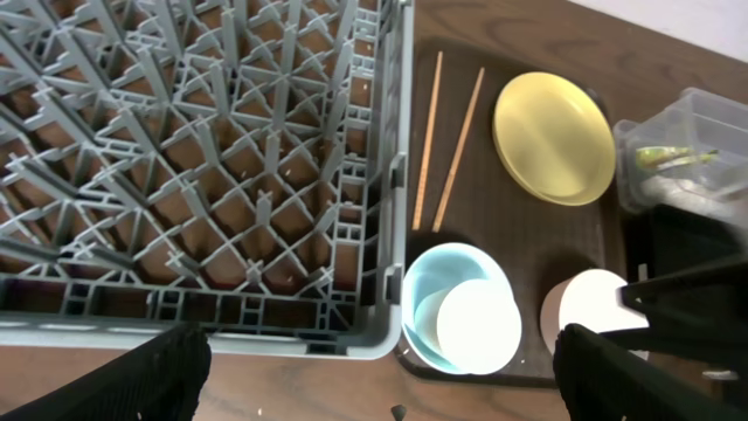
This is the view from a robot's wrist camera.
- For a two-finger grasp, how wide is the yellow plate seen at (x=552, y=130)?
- 18.4 centimeters
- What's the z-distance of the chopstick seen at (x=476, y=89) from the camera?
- 48.8 centimeters
